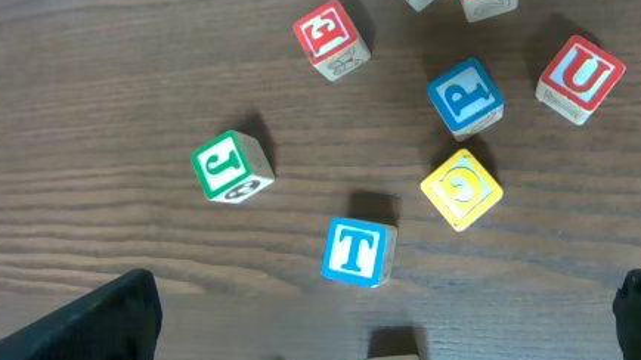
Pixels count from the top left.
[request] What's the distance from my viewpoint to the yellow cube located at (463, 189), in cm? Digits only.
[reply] 23.3
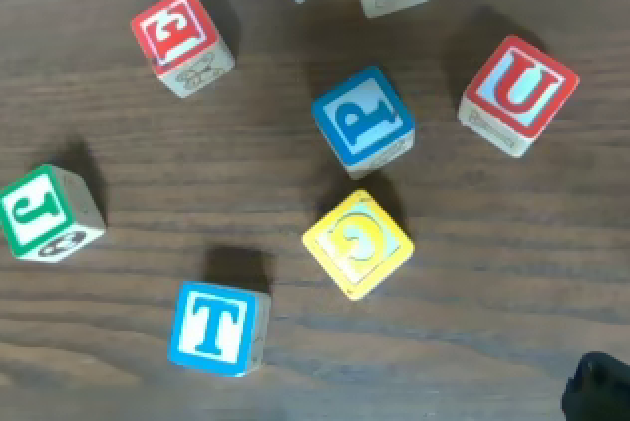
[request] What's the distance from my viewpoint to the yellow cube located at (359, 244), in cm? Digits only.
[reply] 23.3
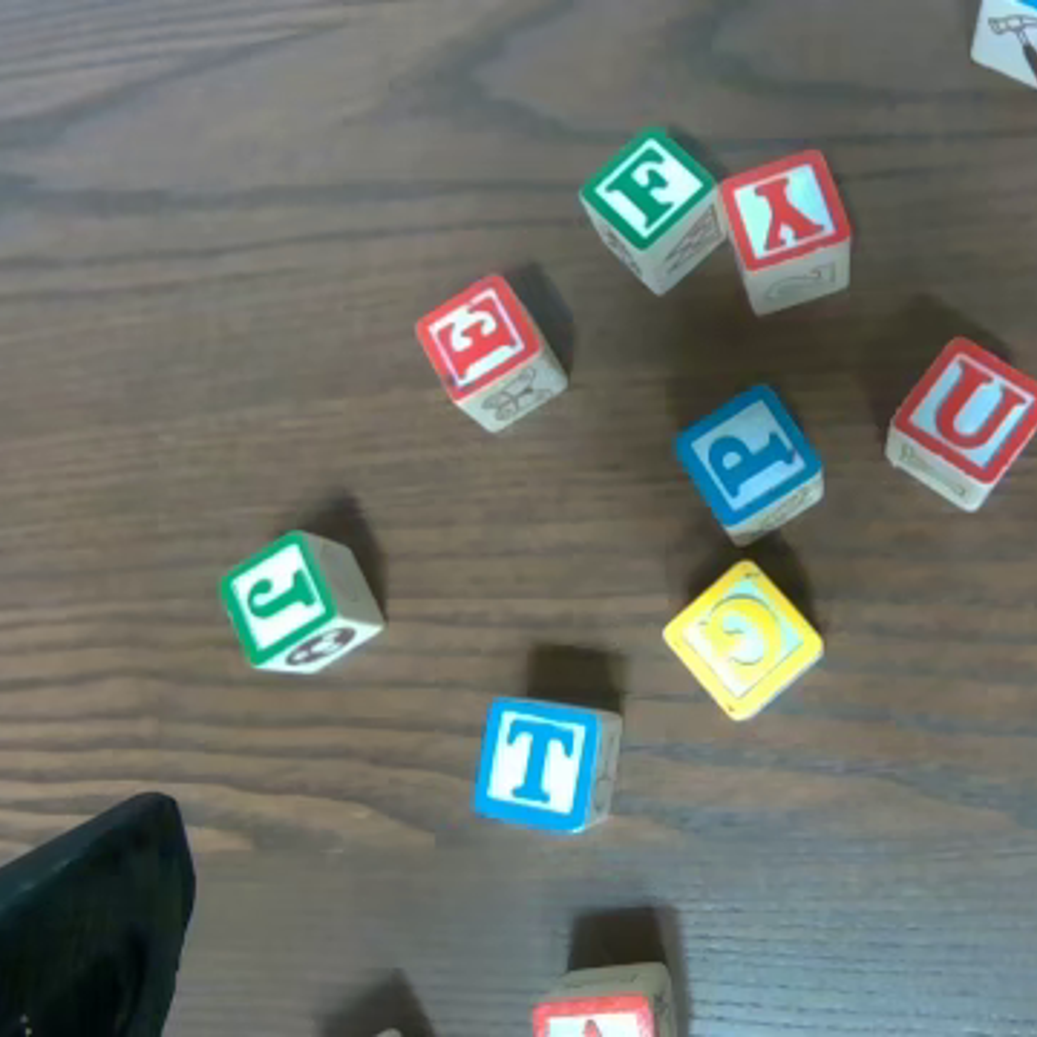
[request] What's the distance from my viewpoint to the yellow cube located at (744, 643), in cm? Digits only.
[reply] 23.5
